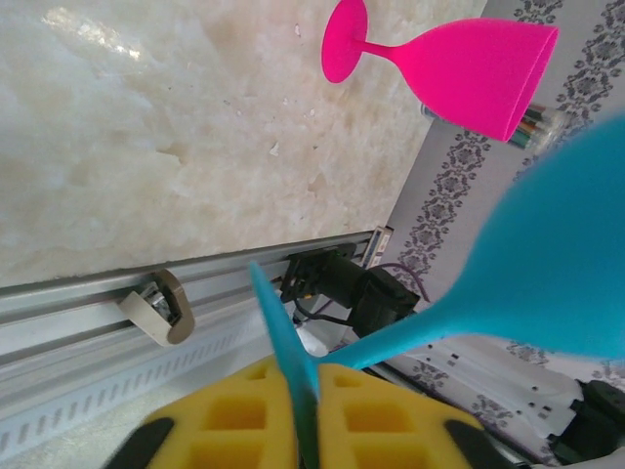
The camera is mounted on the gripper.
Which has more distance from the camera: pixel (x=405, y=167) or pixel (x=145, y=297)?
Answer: pixel (x=405, y=167)
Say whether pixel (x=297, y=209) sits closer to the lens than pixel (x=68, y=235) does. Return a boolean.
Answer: false
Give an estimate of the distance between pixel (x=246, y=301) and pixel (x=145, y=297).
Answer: 16.6 cm
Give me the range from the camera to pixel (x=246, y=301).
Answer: 42.9 cm
